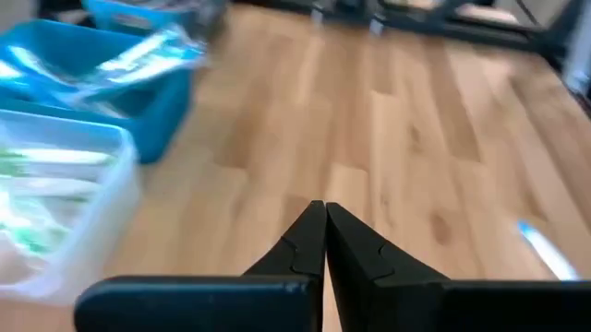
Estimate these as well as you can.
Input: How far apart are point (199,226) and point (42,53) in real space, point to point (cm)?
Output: 27.1 cm
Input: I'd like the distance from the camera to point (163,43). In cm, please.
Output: 30.2 cm
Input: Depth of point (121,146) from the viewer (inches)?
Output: 9.4 in
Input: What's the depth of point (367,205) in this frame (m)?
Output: 0.293 m
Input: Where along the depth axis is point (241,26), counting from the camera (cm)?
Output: 49.0 cm
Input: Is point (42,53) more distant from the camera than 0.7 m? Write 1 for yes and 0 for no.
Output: 0
